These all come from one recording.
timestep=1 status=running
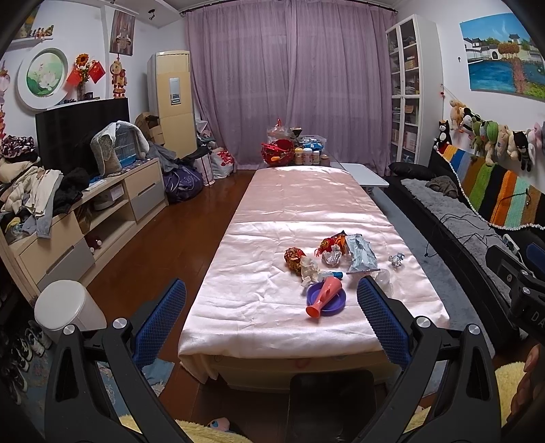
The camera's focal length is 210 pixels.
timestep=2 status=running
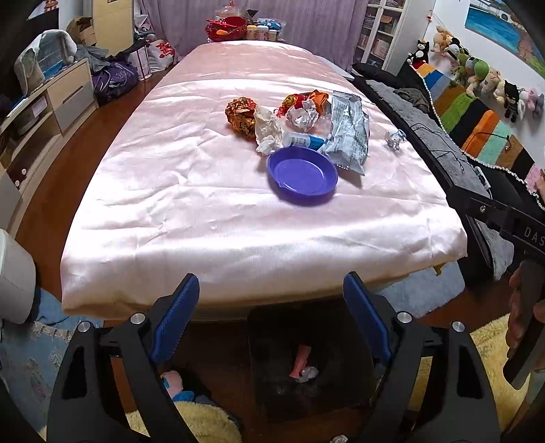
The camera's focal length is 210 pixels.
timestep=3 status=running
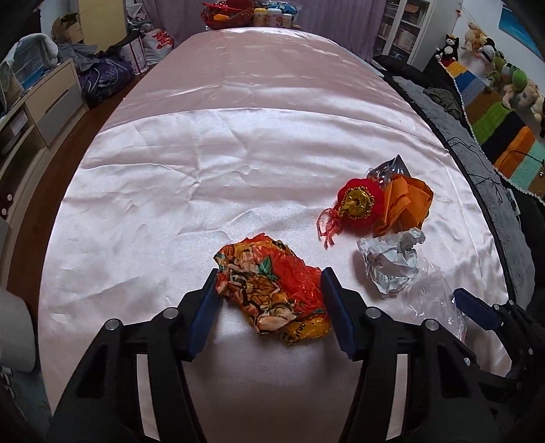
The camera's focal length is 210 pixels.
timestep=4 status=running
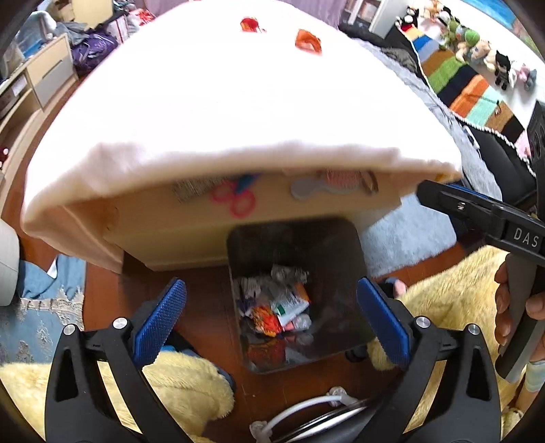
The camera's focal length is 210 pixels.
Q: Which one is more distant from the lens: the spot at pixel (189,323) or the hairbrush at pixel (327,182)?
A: The spot at pixel (189,323)
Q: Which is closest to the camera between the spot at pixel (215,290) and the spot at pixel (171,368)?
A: The spot at pixel (171,368)
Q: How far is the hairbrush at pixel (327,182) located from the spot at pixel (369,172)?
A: Roughly 0.11 m
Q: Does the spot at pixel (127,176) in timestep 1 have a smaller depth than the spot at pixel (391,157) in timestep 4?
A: No
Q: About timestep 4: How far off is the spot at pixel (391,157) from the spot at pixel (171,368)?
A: Roughly 0.37 m
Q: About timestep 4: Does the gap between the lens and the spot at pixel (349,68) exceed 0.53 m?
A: No
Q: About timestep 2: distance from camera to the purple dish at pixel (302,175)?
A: Roughly 0.23 m
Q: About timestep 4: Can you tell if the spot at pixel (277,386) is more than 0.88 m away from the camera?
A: No
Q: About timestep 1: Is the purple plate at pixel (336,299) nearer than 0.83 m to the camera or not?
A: Yes
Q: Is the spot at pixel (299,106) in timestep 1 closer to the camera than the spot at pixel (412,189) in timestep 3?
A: No
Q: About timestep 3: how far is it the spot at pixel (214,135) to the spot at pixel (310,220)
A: Roughly 0.13 m
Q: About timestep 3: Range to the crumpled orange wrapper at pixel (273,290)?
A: Roughly 0.09 m
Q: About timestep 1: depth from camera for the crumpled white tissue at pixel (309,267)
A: Roughly 0.43 m
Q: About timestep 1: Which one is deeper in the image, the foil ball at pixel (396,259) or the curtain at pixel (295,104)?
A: The curtain
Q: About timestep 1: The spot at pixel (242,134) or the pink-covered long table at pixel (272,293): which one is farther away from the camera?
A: The spot at pixel (242,134)
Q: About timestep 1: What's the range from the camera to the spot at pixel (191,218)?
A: Roughly 1.62 m
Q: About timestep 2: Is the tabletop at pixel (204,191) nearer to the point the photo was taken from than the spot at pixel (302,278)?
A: No
